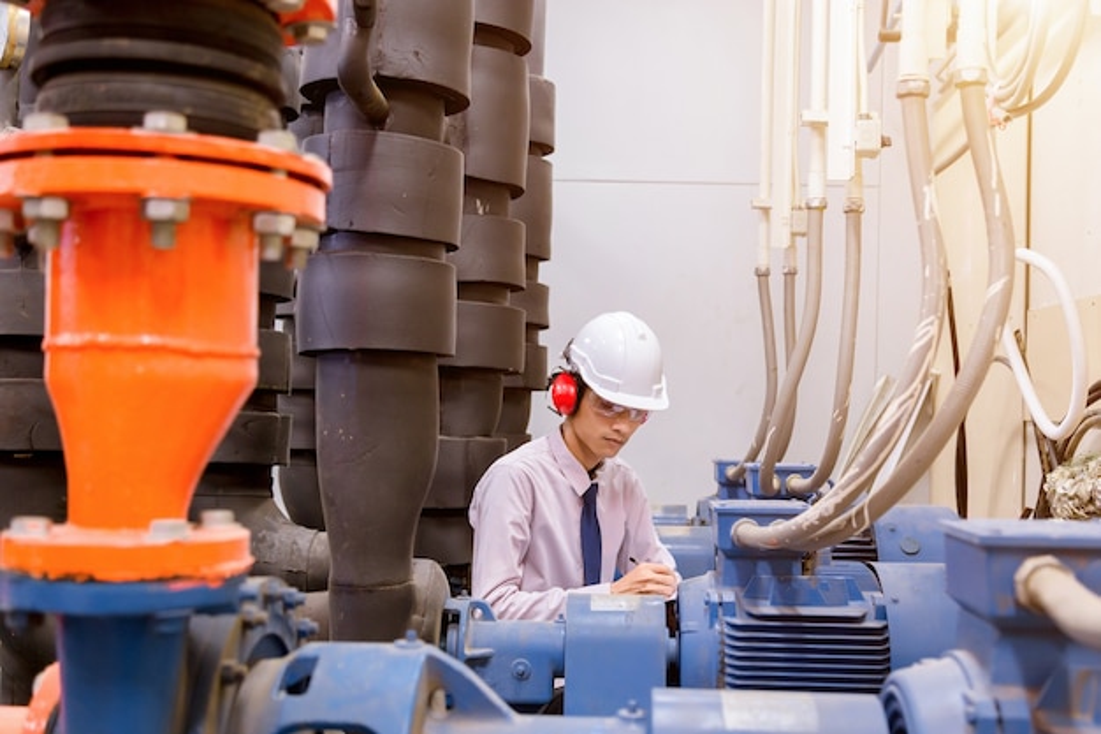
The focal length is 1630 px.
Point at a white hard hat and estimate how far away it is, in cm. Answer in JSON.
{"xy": [619, 361], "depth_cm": 408.2}
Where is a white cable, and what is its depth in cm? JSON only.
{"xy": [1075, 356], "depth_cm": 392.6}
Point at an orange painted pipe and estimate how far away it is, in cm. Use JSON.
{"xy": [148, 358], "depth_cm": 199.0}
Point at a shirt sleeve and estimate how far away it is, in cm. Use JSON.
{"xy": [507, 548], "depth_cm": 391.6}
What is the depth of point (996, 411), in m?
5.39
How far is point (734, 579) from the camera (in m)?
3.42
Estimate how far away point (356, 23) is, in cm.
291.2
